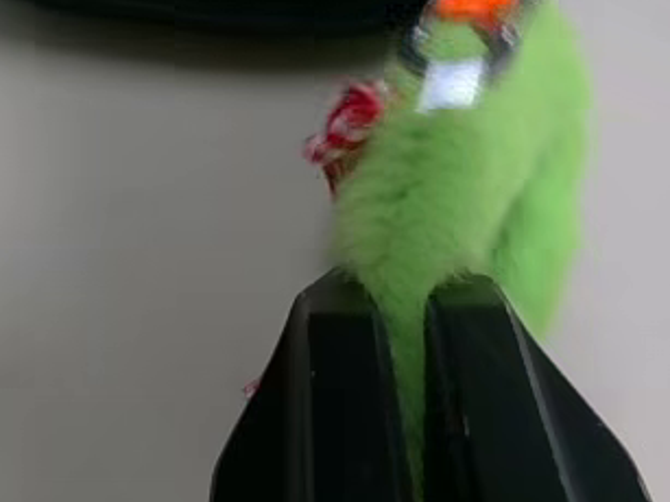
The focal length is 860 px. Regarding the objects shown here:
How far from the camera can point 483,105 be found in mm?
98

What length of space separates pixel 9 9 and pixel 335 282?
0.070 meters

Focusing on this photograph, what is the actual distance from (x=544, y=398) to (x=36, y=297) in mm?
76

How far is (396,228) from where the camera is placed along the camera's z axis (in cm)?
8.9

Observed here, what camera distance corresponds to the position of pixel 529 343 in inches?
2.99

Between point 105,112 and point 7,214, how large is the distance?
0.84 inches

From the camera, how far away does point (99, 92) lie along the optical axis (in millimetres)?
127

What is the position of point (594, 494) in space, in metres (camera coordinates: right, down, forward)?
(0.019, 0.018, 0.066)

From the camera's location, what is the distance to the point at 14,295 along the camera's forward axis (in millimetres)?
118

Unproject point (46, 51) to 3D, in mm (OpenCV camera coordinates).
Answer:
(-43, -29, 124)

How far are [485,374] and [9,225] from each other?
0.250 ft

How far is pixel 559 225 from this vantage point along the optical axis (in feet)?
0.354

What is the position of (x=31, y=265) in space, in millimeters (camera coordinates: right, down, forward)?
(-43, 2, 120)

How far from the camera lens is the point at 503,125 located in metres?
0.099

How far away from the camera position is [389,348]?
7.6 centimetres

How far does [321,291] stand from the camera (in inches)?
3.25
